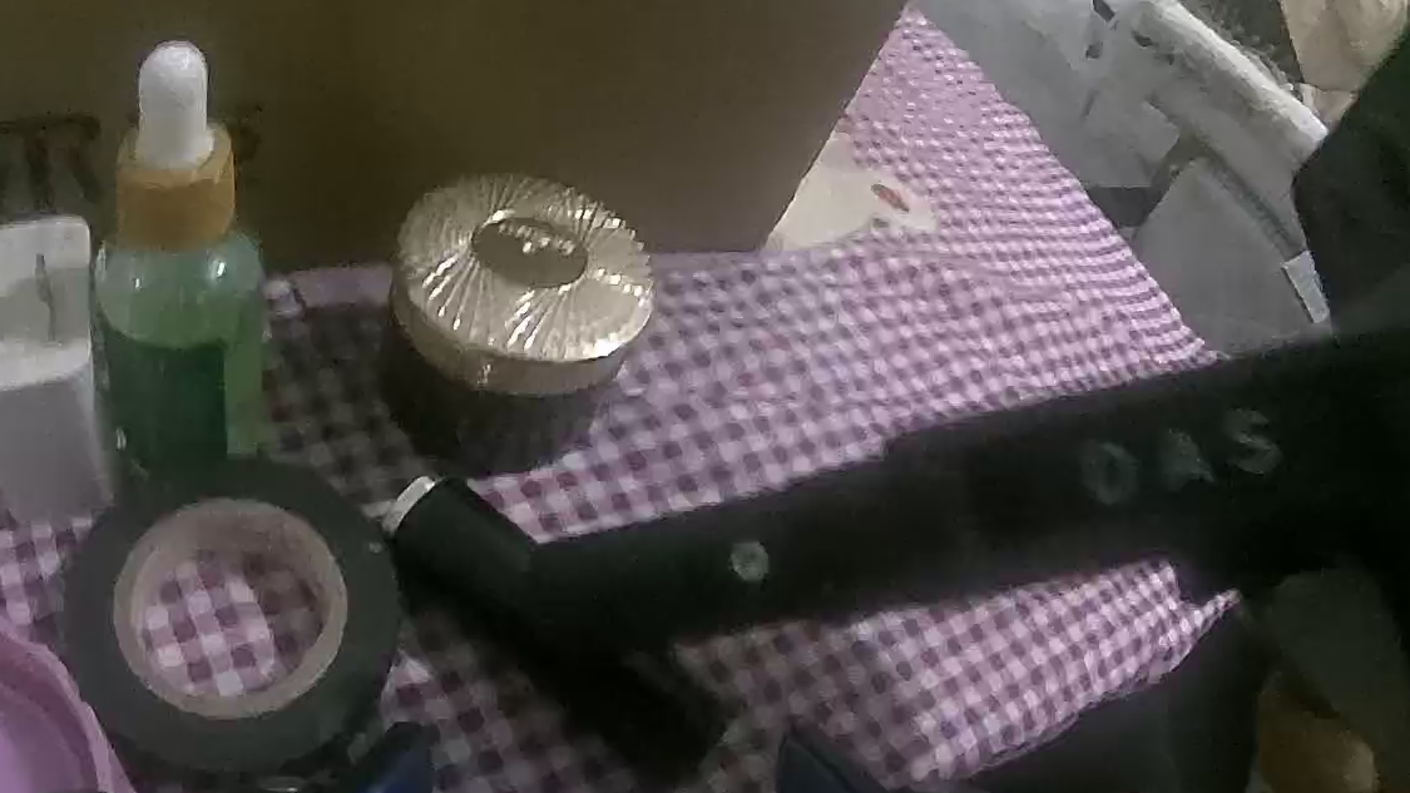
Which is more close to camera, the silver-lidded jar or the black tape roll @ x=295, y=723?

black tape roll

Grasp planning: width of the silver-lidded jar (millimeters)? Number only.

51

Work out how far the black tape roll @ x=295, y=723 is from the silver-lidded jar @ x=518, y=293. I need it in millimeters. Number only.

95

